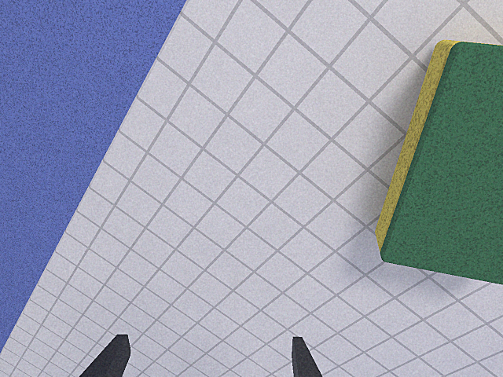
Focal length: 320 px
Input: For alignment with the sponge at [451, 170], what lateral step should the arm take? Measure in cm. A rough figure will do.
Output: right by 11
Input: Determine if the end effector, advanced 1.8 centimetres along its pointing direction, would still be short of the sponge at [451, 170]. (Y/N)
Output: Y
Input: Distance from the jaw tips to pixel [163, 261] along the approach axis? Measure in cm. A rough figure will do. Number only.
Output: 11
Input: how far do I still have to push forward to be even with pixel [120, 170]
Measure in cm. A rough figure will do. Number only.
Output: 11
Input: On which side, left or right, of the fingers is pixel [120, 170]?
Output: left
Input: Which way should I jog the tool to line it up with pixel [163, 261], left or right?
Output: left
